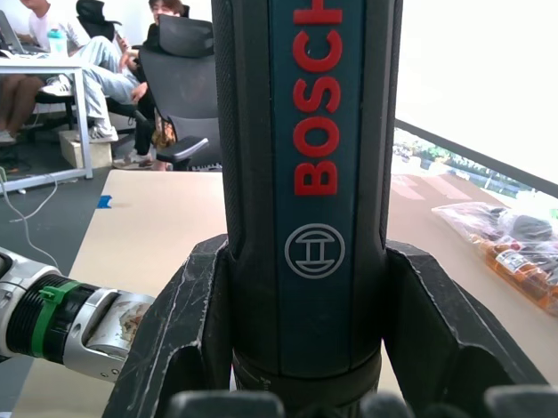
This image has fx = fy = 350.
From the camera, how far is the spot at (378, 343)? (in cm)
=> About 8.2cm.
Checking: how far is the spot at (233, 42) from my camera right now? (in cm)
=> About 6.0cm.
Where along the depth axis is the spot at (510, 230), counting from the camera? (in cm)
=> About 53.0cm.
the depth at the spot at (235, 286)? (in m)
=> About 0.076m.
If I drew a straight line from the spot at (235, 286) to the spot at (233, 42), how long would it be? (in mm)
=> About 48mm.
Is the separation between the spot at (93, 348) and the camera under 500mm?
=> Yes.
